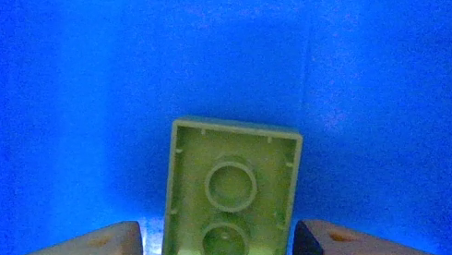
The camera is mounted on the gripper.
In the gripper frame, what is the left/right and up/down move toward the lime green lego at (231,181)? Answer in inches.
right: 0.1 inches, up: 0.6 inches

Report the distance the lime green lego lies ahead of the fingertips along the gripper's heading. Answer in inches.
approx. 0.2 inches

